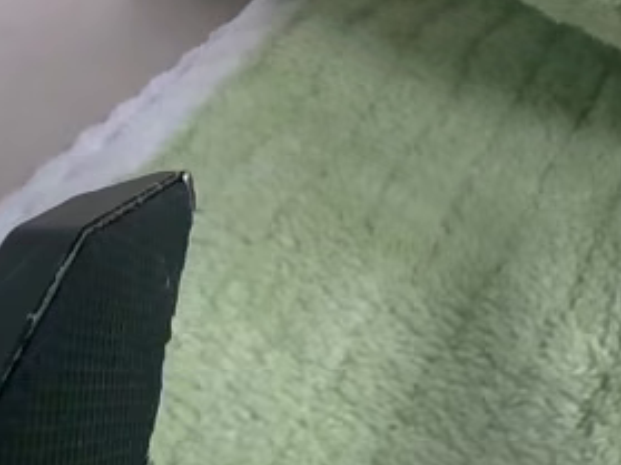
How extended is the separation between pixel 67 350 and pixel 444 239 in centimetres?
8.1

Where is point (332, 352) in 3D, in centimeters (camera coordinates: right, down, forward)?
(0.4, 1.7, 13.2)

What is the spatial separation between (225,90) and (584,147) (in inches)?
2.57

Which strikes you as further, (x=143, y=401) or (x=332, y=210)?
(x=332, y=210)

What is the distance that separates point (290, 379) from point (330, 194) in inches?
1.28

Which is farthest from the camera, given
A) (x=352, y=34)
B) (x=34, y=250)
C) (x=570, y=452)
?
(x=352, y=34)

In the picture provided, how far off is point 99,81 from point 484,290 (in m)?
0.092

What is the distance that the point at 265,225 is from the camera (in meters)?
0.143

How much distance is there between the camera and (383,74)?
162 mm

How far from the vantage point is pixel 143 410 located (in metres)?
0.091

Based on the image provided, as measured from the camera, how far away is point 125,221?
0.086m

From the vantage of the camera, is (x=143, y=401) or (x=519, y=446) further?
(x=519, y=446)

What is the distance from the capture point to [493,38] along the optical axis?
16.7cm

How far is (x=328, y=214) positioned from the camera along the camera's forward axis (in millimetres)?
144

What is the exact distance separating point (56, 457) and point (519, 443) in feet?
0.237

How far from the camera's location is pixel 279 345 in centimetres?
13.2

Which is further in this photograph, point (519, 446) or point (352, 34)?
point (352, 34)

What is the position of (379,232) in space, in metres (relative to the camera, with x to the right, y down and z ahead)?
(0.011, 0.000, 0.143)

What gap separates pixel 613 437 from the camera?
126mm

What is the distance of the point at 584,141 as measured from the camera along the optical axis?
15.4cm

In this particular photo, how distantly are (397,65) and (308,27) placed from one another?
20 millimetres

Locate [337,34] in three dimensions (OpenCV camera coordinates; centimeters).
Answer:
(0.5, -3.8, 16.8)

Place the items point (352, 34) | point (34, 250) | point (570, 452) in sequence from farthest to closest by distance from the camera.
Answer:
point (352, 34) → point (570, 452) → point (34, 250)
